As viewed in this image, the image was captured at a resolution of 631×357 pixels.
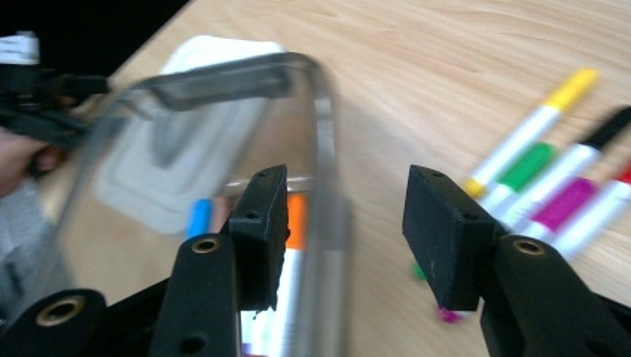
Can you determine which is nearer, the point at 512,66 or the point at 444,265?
the point at 444,265

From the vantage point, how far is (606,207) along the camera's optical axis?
20.4 centimetres

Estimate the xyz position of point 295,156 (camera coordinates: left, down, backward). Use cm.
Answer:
(1.8, -2.1, -30.9)

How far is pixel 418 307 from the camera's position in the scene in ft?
0.744

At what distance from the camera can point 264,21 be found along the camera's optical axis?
1.335 feet

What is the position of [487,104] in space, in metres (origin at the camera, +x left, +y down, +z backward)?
(-0.147, -0.063, -0.272)

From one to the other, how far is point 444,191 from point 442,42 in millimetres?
278

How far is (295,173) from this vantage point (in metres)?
0.302

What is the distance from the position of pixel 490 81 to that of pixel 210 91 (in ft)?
0.767

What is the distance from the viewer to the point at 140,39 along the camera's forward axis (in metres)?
0.606

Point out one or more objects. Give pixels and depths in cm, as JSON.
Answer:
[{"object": "loose markers", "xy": [546, 159], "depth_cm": 22.9}]

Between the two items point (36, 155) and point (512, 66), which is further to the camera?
point (36, 155)

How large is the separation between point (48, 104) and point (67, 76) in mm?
66

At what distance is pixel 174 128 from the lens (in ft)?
1.179

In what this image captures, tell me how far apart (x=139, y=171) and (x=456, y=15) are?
371 mm

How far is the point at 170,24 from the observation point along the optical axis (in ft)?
1.542

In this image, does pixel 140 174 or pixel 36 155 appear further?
pixel 36 155

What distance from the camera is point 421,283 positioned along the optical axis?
23.2 cm
